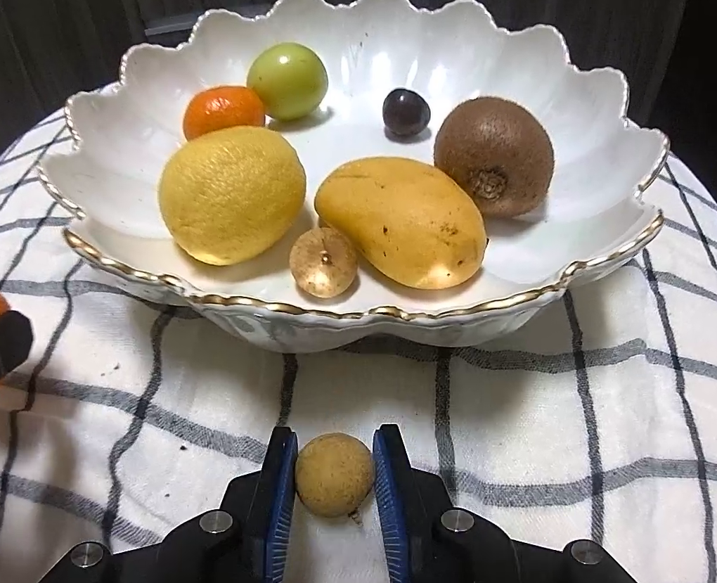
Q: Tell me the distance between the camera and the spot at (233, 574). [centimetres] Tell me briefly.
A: About 6.2 centimetres.
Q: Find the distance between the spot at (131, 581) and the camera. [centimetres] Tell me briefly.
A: Close to 5.7 centimetres.
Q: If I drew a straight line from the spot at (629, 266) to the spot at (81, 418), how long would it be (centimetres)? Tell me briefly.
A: Just about 26.3 centimetres.
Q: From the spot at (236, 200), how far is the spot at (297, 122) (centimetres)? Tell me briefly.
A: Approximately 13.3 centimetres.
